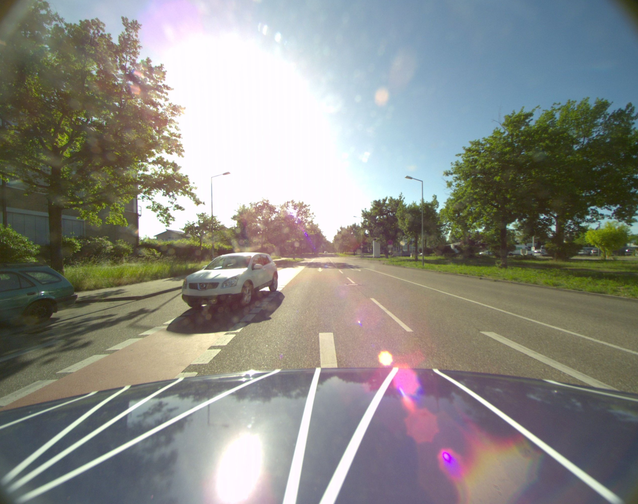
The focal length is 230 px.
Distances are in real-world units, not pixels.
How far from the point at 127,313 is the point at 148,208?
10.7 meters

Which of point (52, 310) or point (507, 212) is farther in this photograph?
point (507, 212)

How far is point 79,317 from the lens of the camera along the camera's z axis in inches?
257

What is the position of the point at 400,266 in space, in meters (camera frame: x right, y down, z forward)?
(8.80, 1.53, 24.66)

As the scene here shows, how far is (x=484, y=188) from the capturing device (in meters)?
12.9

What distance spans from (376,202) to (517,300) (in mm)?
33249

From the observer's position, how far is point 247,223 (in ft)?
109

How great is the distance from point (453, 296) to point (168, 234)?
84183 mm

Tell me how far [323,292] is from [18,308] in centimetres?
809

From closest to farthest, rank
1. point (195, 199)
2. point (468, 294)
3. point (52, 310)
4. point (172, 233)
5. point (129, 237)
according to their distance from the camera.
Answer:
point (52, 310) → point (468, 294) → point (195, 199) → point (129, 237) → point (172, 233)

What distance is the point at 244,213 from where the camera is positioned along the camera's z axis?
111 feet

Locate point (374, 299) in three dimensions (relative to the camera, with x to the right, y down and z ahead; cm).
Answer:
(188, 162, 766)

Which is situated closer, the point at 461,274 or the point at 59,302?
the point at 59,302

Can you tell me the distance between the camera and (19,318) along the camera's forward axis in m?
5.13

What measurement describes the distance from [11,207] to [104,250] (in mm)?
5241

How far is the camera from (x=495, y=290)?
993 cm

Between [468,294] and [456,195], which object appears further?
[456,195]

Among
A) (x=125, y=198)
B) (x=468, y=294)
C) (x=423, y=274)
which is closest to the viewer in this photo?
(x=468, y=294)

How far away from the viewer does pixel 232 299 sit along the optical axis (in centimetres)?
604

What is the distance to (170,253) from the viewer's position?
24.9m

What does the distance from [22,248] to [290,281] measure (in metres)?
12.7

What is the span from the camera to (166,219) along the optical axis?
1589 cm

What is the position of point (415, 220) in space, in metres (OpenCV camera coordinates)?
(11.66, -3.81, 27.69)
